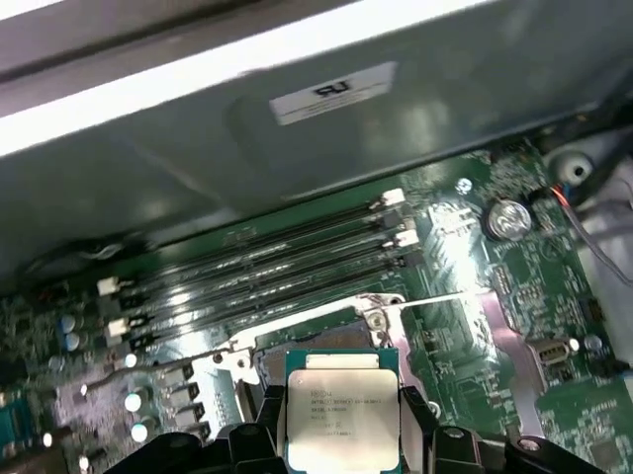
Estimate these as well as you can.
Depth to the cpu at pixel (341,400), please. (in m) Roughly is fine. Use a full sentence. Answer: Seen from the camera, the cpu at pixel (341,400) lies at a depth of 0.15 meters.
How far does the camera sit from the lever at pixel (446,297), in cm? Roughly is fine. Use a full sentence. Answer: From the viewpoint of this photo, the lever at pixel (446,297) is 20 centimeters away.
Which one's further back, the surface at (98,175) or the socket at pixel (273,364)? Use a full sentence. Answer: Looking at the surface at (98,175) and the socket at pixel (273,364), the one further back is the socket at pixel (273,364).
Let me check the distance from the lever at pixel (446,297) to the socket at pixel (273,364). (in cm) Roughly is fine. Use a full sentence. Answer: The Euclidean distance from the lever at pixel (446,297) to the socket at pixel (273,364) measures 9 centimeters.
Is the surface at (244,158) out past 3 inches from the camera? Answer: yes
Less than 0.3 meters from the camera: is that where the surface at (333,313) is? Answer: yes
